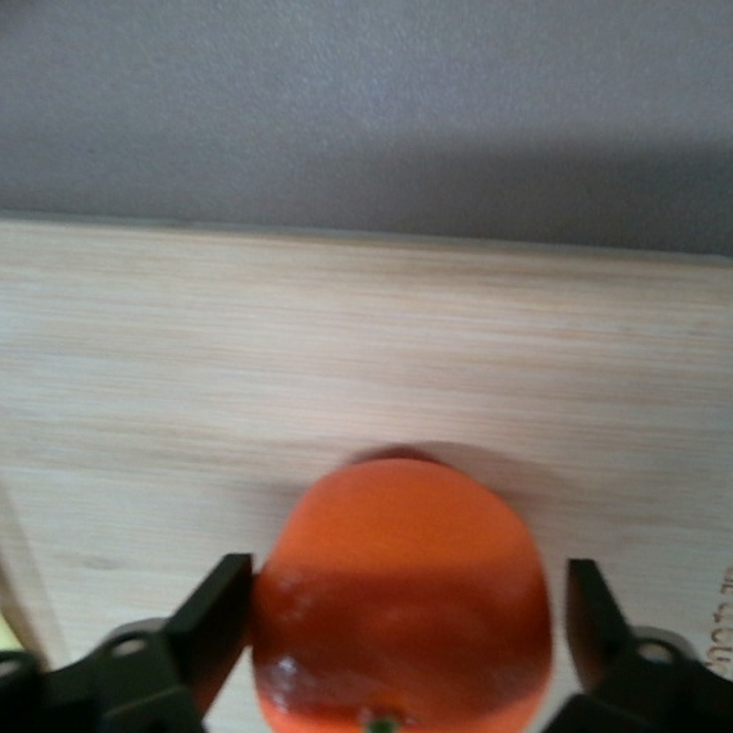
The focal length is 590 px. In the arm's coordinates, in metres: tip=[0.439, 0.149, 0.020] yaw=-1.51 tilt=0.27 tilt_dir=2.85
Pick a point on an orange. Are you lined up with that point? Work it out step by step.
Orange: at (402, 596)
Spot straight below the gripper: (417, 564)
Gap right in the image ≈ 0.005 m (measured in the arm's xy plane; from this camera angle, the point appears left of the landing spot)
Gap up in the image ≈ 0.028 m (measured in the arm's xy plane; from this camera angle, the point appears below the landing spot)
Image right, in the arm's axes = (cos(yaw), sin(yaw)) = (cos(-1.51), sin(-1.51)) = (0.061, -0.998)
Image up, in the arm's axes = (-sin(yaw), cos(yaw)) = (0.998, 0.061)
Move = gap right × image right + gap up × image up = 0.005 × (0.061, -0.998) + 0.028 × (0.998, 0.061) = (0.028, -0.003) m
New position = tip + move = (0.439, 0.149) + (0.028, -0.003) = (0.467, 0.146) m
Distance to move = √(0.028² + (-0.003)²) = 0.028 m
Lined up (within 0.02 m)? 0.028 ≥ 0.02, so no
